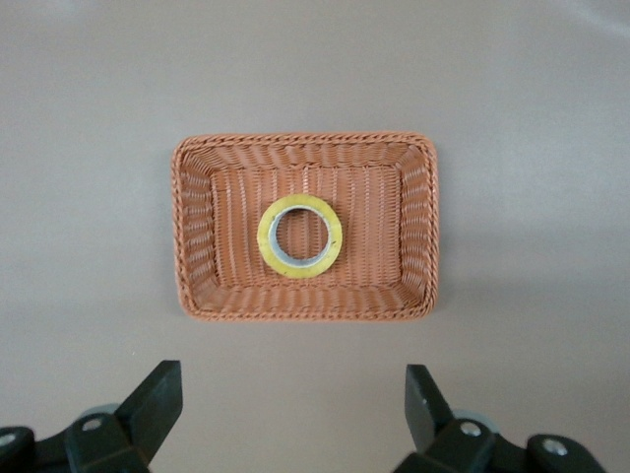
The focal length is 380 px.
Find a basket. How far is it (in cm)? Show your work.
Location: (377, 177)
Opposite edges: (174, 228), (437, 225)
Size in the image = sqrt((437 - 174)**2 + (228 - 225)**2) = 263 px
Actual size ~ 34.2 cm
Depth = focal length * actual size / size in the image = 380 * 34.2 / 263 = 49.4 cm
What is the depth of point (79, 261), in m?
0.569
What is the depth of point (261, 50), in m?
0.536
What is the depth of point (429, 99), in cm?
53.4
